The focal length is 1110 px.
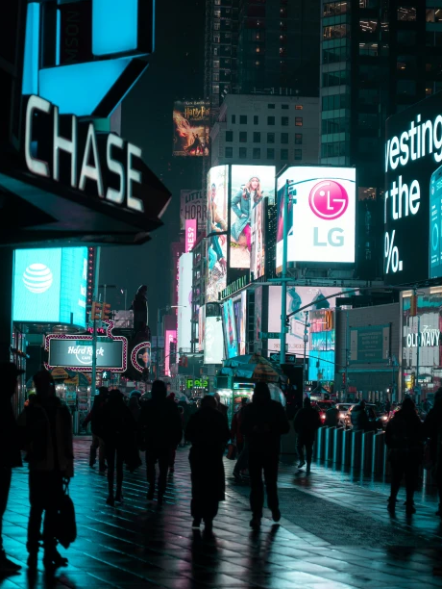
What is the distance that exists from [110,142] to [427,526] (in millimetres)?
7257

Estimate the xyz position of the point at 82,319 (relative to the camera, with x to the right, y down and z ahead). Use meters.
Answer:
(-6.86, 1.21, 55.03)

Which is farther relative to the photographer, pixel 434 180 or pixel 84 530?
pixel 434 180

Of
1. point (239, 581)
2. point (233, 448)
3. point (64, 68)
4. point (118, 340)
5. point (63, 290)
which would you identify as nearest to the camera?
point (239, 581)

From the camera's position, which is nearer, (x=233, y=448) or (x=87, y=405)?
(x=233, y=448)

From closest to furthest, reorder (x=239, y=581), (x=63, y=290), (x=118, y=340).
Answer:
(x=239, y=581)
(x=63, y=290)
(x=118, y=340)

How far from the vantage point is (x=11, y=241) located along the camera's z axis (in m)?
14.6

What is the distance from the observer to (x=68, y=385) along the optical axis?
65507 millimetres

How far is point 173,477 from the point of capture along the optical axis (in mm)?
23367

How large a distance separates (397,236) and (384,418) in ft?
109

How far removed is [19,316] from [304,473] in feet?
83.2

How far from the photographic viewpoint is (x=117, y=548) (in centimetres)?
1225

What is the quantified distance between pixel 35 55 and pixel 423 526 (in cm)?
822

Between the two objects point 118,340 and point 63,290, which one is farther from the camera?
point 118,340

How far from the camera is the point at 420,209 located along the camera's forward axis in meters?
75.7

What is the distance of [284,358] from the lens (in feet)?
137

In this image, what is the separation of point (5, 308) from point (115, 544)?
13583mm

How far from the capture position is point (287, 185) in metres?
43.0

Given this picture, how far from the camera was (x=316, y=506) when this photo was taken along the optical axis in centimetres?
1772

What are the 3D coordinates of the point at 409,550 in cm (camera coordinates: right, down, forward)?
(220, 297, 1296)

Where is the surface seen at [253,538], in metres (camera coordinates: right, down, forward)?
(0.39, 2.95, 13.49)

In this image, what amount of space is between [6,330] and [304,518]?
37.7 feet

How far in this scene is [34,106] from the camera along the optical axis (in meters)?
10.3
